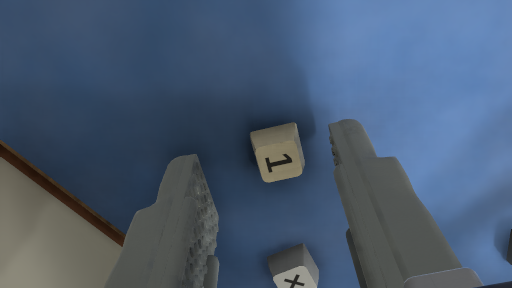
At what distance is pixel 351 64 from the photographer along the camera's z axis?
15.4 centimetres

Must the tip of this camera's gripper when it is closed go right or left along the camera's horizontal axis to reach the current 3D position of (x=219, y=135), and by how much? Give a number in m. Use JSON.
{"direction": "left", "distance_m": 0.019}

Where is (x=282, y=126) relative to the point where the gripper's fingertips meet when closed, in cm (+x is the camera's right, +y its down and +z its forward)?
(0.5, -1.7, 1.0)

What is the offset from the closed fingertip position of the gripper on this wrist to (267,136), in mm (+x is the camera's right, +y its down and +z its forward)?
(-1, -13, 7)

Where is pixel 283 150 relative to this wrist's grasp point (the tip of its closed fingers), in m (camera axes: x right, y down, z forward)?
(0.005, -0.008, 0.003)

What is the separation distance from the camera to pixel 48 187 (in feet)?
0.587

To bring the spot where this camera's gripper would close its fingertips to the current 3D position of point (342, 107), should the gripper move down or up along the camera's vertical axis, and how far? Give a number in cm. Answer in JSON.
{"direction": "up", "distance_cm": 2.4}

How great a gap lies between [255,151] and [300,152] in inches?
0.69

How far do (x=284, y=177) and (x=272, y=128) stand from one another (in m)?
0.019

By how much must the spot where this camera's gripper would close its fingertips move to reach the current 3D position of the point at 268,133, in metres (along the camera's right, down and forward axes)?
(0.000, -0.014, 0.008)

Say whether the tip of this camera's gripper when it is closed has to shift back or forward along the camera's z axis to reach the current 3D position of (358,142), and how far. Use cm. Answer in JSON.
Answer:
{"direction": "back", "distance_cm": 2.6}

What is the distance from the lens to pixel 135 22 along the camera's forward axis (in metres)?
0.148

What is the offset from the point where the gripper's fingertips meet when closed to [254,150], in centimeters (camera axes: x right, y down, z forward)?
(-0.6, -0.8, 0.5)

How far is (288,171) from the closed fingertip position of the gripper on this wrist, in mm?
10

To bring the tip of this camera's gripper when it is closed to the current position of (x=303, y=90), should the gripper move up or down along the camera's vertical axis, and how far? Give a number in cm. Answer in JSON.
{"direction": "up", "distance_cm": 2.9}

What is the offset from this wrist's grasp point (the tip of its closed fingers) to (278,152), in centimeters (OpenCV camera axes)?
(0.3, -0.7, 0.3)

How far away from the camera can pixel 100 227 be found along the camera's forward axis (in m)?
0.187

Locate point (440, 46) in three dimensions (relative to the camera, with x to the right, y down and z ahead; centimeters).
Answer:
(6.4, -3.4, 15.2)

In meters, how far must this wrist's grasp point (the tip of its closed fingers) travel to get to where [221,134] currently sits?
0.026

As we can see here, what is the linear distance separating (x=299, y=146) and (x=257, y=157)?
0.054ft
